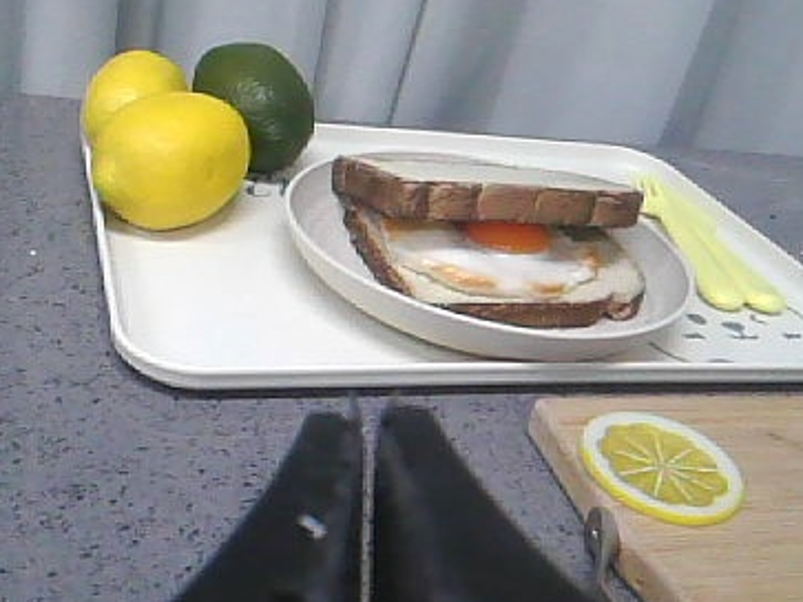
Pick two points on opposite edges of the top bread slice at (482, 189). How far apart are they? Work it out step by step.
Real size ≈ 15.2 cm
Edges: (332, 182), (639, 197)
Size in pixels = √((639 − 332)² + (197 − 182)²) = 307 px
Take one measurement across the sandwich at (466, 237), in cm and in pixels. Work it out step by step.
Real size ≈ 14.6 cm
Edges: (344, 219), (635, 263)
Size in pixels = √((635 − 344)² + (263 − 219)²) = 294 px
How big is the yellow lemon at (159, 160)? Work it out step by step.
Real size ≈ 7.5 cm
Edges: (91, 160), (248, 160)
Size in pixels = 248 − 91 = 157 px
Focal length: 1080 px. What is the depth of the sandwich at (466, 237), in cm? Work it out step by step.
Depth = focal length × real size / size in pixels = 1080 × 14.6 / 294 = 53.6 cm
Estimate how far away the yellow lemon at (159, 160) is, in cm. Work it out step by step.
Depth = focal length × real size / size in pixels = 1080 × 7.5 / 157 = 51.6 cm
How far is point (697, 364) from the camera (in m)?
0.478
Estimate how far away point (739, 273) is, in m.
0.589
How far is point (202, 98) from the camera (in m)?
0.526
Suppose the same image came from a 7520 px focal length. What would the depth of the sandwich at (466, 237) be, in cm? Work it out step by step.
Depth = focal length × real size / size in pixels = 7520 × 14.6 / 294 = 373.4 cm
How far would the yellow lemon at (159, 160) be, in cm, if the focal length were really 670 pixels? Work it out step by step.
Depth = focal length × real size / size in pixels = 670 × 7.5 / 157 = 32.0 cm
